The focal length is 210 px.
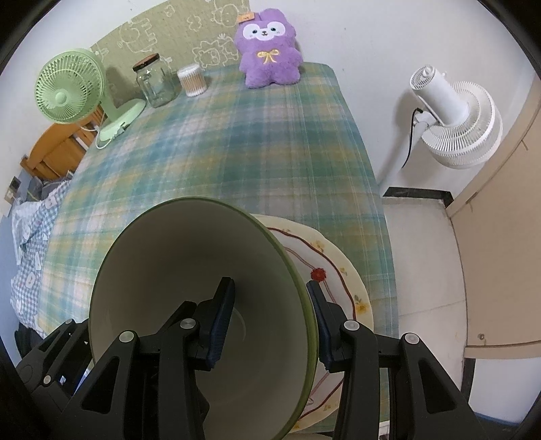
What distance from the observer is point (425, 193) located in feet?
3.14

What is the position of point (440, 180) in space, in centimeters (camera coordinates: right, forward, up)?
(93.9, 83.2, 28.0)

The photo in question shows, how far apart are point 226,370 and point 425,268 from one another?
3.676ft

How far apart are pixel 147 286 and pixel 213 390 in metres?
0.08

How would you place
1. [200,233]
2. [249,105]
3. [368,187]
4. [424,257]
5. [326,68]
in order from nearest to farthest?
[200,233]
[368,187]
[249,105]
[326,68]
[424,257]

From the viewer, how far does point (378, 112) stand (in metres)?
0.55

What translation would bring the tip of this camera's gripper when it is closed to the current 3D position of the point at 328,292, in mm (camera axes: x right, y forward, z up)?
(46, 27, -12)

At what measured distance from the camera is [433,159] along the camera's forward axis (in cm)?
71.1

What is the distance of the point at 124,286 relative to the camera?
0.10 meters

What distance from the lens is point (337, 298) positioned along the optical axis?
0.502 ft

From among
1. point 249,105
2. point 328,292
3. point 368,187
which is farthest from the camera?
point 249,105

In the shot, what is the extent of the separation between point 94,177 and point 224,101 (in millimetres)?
345

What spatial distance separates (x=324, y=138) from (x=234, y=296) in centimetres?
26.9

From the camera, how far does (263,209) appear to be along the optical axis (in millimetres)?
249

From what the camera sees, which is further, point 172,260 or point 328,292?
point 328,292

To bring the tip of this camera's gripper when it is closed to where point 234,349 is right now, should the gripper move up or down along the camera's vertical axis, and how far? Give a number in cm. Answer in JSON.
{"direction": "down", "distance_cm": 4.0}

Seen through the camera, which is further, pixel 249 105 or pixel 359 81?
pixel 359 81

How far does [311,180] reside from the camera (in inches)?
10.16

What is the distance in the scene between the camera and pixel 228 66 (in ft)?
1.42

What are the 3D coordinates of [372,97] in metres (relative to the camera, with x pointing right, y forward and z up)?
(0.327, 0.498, 0.425)

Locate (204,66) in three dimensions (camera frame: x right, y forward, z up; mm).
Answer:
(-183, 430, 467)

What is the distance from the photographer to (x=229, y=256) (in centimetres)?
11.3

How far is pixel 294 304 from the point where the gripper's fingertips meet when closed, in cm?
5.6

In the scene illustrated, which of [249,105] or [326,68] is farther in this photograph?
[326,68]

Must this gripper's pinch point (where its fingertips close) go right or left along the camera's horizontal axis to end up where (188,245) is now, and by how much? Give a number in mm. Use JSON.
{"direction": "left", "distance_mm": 48}

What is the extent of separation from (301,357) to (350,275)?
0.12 metres

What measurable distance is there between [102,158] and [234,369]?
537mm
